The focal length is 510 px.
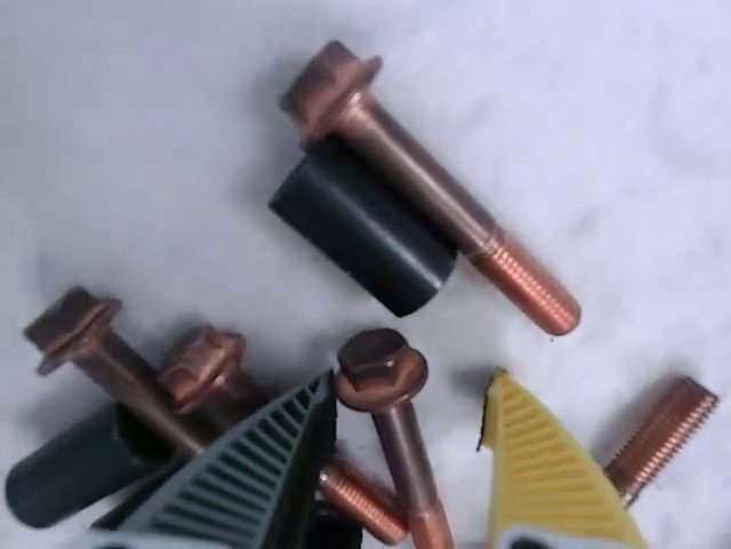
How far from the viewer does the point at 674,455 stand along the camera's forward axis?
123mm

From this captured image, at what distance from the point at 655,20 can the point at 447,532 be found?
126 millimetres

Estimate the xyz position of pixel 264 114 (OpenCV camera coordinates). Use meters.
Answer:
(-0.021, -0.032, 0.104)

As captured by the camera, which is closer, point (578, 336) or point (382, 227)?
point (382, 227)

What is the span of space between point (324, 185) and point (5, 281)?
79 mm

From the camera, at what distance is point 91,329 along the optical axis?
0.107 m

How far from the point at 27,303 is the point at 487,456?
11.6 cm

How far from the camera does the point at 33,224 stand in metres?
0.112

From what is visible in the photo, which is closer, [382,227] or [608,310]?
[382,227]

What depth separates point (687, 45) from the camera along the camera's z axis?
101mm

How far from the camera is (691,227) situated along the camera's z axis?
113mm

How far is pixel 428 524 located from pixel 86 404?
90 millimetres

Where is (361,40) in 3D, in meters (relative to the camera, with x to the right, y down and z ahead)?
(-0.001, -0.045, 0.100)

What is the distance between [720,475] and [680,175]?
83 mm

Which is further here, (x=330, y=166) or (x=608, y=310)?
(x=608, y=310)

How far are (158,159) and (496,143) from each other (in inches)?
2.76

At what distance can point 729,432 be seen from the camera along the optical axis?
0.431 feet

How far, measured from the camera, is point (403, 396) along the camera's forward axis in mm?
111

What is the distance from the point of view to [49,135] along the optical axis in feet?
0.346

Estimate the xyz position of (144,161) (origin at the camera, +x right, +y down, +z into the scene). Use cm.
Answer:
(-4.6, -2.4, 10.7)

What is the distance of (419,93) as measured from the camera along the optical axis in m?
0.103
